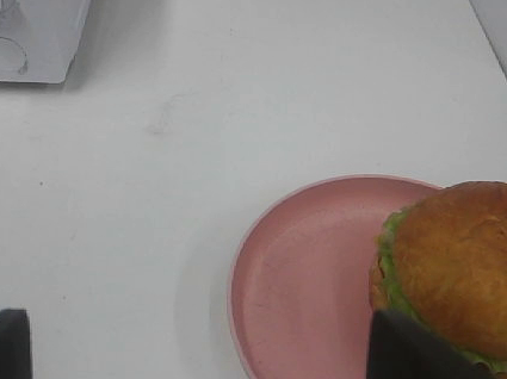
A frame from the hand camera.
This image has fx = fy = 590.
Relative to the gripper, the burger at (481, 266) is on the right.
Relative to the gripper, the microwave at (0, 4) is on the left.
Relative to the gripper, the pink plate at (298, 302) is on the right.
Measured along the approach axis, the fingertips are short of the microwave at (0, 4) by 363 millimeters.
